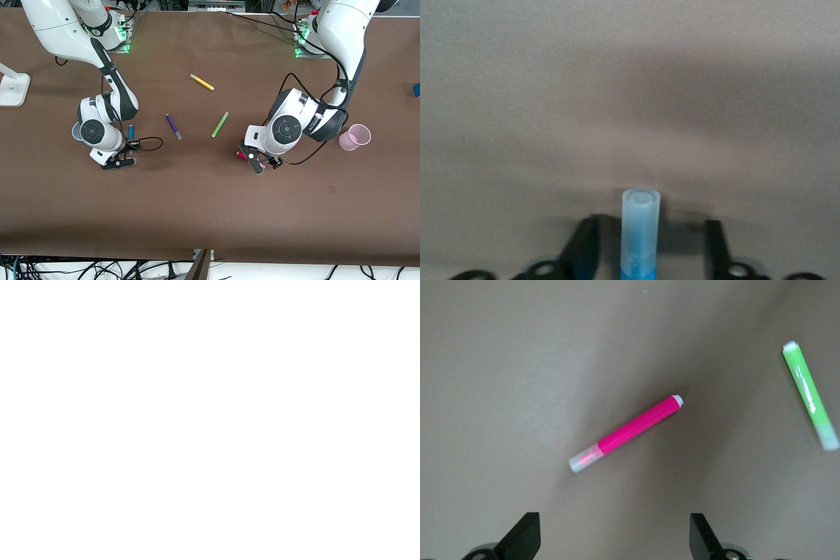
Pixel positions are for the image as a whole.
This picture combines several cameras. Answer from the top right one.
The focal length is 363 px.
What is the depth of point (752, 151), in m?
0.151
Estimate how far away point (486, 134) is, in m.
0.148
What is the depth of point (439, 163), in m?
0.151
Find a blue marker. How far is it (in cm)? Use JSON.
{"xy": [637, 272], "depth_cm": 15.4}
